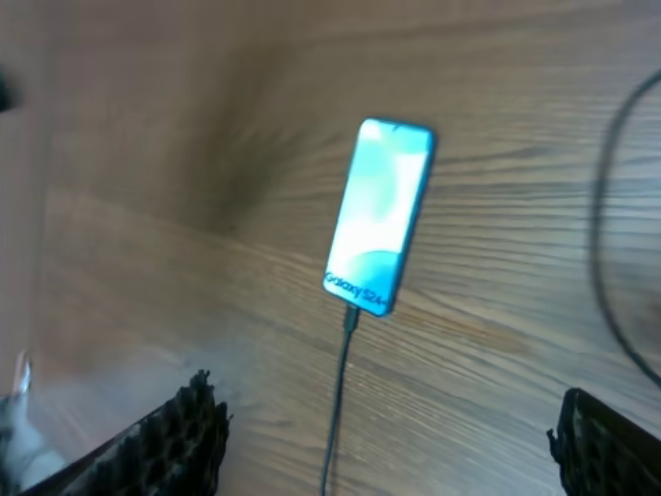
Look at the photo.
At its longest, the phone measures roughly 15.7 cm.
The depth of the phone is 37.0 cm.
